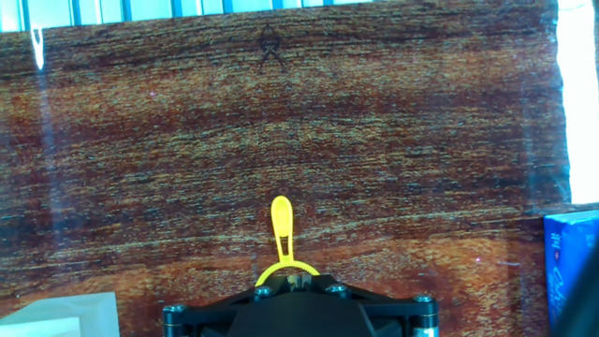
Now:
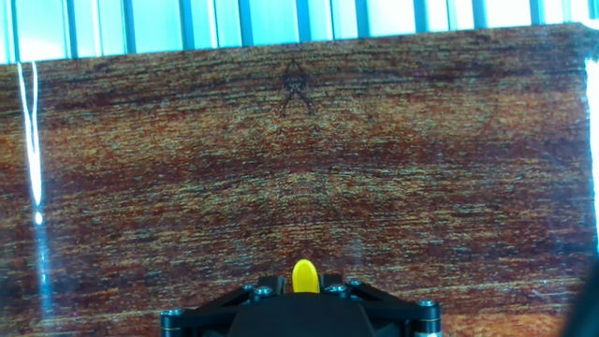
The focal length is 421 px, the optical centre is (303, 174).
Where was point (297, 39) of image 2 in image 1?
[270, 7]
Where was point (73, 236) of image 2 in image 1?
[80, 179]
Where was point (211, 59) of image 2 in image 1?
[197, 25]
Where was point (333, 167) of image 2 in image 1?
[304, 117]
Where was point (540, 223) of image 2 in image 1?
[480, 161]
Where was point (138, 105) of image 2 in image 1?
[135, 65]
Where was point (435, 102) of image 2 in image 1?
[389, 60]
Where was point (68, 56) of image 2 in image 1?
[72, 24]
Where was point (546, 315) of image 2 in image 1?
[486, 239]
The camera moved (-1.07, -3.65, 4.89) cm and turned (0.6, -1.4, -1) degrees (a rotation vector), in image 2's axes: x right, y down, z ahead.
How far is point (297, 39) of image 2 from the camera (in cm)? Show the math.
Same point in image 1: (270, 7)
Lens distortion: small
With the camera's turn undone = (270, 7) rotated by (-0.6, 1.4, 1) degrees = (283, 12)
Disparity in y = 12 - 39 = -27 px
Pixels from centre = 12 - 174 = -162 px
Depth = (focal length * move down - pixels from centre * move ahead) / disparity = (421 * (-3.65) - (-162) * 4.89) / (-27) = (-1536.65 - (-792.18)) / (-27) = -744.47 / (-27) = 27.6 cm
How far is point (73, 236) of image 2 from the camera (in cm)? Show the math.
Same point in image 1: (80, 179)
Lens distortion: small
With the camera's turn undone = (80, 179) rotated by (-0.6, 1.4, 1) degrees = (93, 180)
Disparity in y = 180 - 236 = -56 px
Pixels from centre = 180 - 174 = 6 px
Depth = (focal length * move down - pixels from centre * move ahead) / disparity = (421 * (-3.65) - 6 * 4.89) / (-56) = (-1536.65 - 29.34) / (-56) = -1565.99 / (-56) = 28.0 cm
